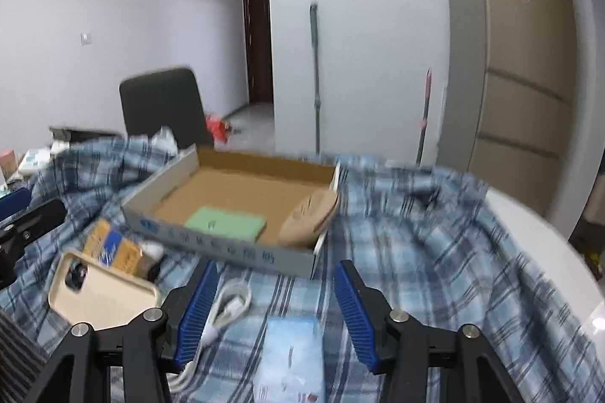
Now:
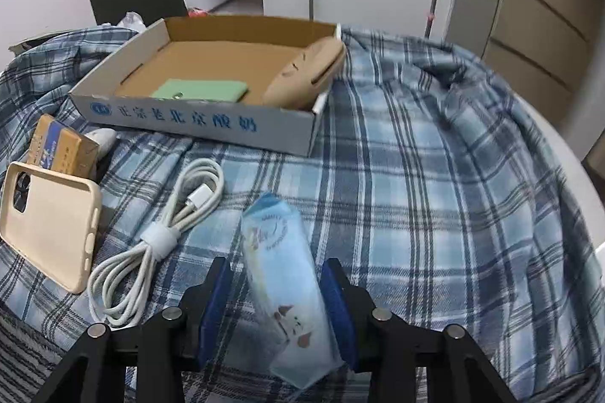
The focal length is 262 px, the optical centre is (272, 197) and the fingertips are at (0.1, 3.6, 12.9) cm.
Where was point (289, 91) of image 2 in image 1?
[298, 234]
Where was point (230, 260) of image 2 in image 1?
[255, 350]
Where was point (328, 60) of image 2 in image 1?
[326, 211]
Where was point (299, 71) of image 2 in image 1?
[304, 217]
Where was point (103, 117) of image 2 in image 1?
[150, 231]
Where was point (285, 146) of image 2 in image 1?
[294, 271]
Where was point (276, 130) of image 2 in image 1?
[288, 262]
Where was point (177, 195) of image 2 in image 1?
[218, 306]
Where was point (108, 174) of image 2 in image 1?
[158, 279]
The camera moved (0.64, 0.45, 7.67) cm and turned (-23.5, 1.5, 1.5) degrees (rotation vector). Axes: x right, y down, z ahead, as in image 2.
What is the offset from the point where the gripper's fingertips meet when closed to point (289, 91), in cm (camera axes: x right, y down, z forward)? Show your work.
In image 1: (298, 234)
Lens distortion: too large to triangulate
Estimated depth: about 16.2 cm
Right of the camera: about 1.1 cm
Down from the camera: about -7.0 cm
Offset = (right, down, depth) - fingertips = (1.1, -7.0, 16.2) - (0.1, 3.6, 12.9) = (1.0, -10.6, 3.3) cm
Between the fingers? no
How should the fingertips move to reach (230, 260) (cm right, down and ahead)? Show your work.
In image 1: (255, 350)
Lens distortion: too large to triangulate
Estimated depth: about 13.9 cm
Right of the camera = (x - centre x) * depth / focal length = (230 - 272) * 13.9 / 262 = -2.2 cm
Down from the camera = (y - centre y) * depth / focal length = (260 - 197) * 13.9 / 262 = 3.3 cm
Offset = (right, down, depth) - fingertips = (-2.2, 3.3, 13.9) - (0.1, 3.6, 12.9) = (-2.3, -0.3, 1.0) cm
Between the fingers? maybe
